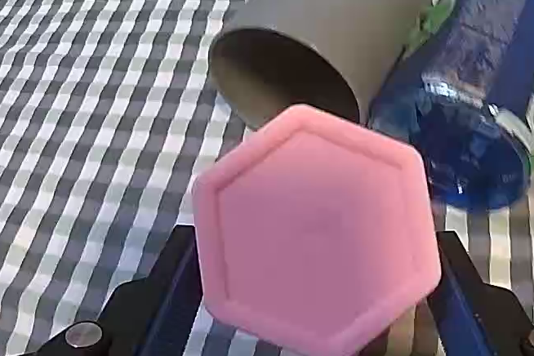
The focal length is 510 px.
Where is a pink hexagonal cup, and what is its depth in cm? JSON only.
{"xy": [317, 227], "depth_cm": 9.8}
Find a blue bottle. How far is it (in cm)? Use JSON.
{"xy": [488, 76], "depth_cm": 16.4}
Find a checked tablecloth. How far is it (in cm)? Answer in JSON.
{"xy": [31, 133], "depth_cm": 23.6}
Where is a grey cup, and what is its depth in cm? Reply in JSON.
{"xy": [329, 19], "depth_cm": 18.4}
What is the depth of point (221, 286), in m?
0.093
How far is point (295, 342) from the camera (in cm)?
9.0
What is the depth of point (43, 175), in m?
0.219
